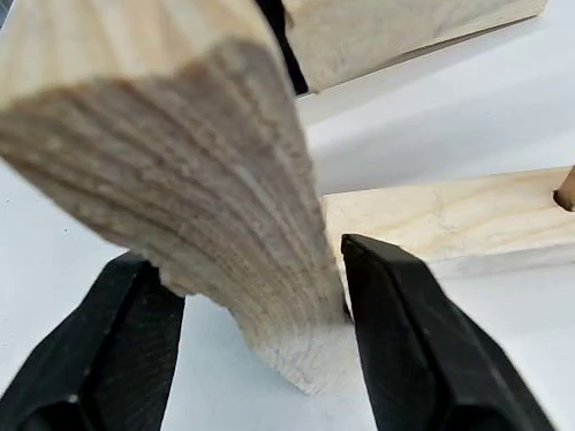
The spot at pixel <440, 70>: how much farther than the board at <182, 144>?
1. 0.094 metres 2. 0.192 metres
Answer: 2.
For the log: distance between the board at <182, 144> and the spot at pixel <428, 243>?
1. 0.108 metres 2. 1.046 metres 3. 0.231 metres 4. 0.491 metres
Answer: 1.
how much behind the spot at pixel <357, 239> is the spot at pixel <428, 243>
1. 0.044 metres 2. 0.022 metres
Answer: 1.
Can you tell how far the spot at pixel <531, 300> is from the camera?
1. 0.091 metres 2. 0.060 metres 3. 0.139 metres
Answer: 3.
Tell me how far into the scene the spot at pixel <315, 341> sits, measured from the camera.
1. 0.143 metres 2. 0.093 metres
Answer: 2.
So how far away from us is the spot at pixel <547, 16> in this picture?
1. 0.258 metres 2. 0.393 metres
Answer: 1.
